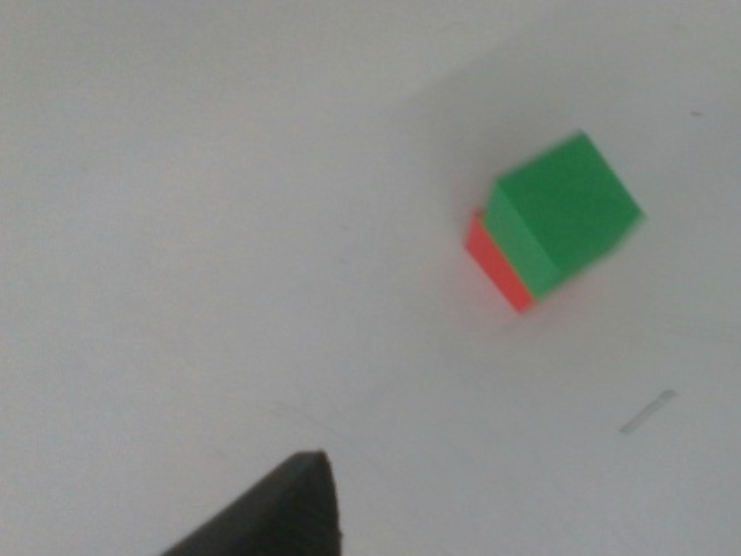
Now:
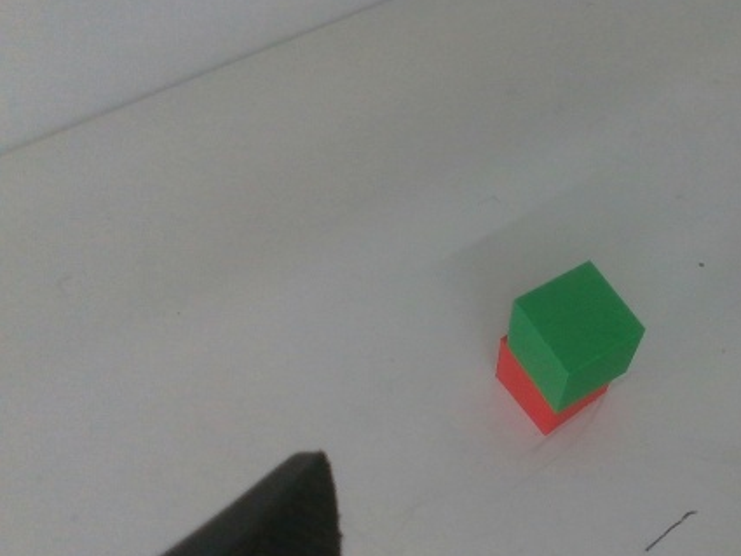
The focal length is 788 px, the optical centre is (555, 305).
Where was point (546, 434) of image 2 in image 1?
[520, 313]
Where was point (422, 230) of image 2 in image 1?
[371, 62]
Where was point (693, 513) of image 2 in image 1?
[675, 395]
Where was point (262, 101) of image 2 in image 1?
out of view
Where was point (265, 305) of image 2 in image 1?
[188, 156]
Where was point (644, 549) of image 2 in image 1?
[623, 434]
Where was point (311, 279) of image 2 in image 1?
[240, 123]
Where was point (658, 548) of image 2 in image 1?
[638, 432]
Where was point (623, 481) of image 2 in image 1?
[603, 363]
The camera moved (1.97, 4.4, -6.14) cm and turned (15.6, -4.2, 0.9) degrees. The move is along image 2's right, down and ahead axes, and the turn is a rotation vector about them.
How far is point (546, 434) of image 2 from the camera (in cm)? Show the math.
Same point in image 1: (520, 313)
Lens distortion: small
Corrected for the turn = (520, 313) rotated by (-15.6, 4.2, -0.9) degrees = (580, 534)
Disparity in y = 534 - 434 = 100 px
Pixels from centre = 534 - 305 = 229 px
Depth = (focal length · move down - pixels from centre · move ahead) / disparity = (788 · 4.4 - 229 · (-6.14)) / 100 = (3467.2 - (-1406.06)) / 100 = 4873.26 / 100 = 48.7 cm
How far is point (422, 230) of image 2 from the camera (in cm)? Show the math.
Same point in image 1: (371, 62)
Lens distortion: small
Corrected for the turn = (371, 62) rotated by (-15.6, 4.2, -0.9) degrees = (436, 288)
Disparity in y = 288 - 230 = 58 px
Pixels from centre = 288 - 305 = -17 px
Depth = (focal length · move down - pixels from centre · move ahead) / disparity = (788 · 4.4 - (-17) · (-6.14)) / 58 = (3467.2 - 104.38) / 58 = 3362.82 / 58 = 58.0 cm
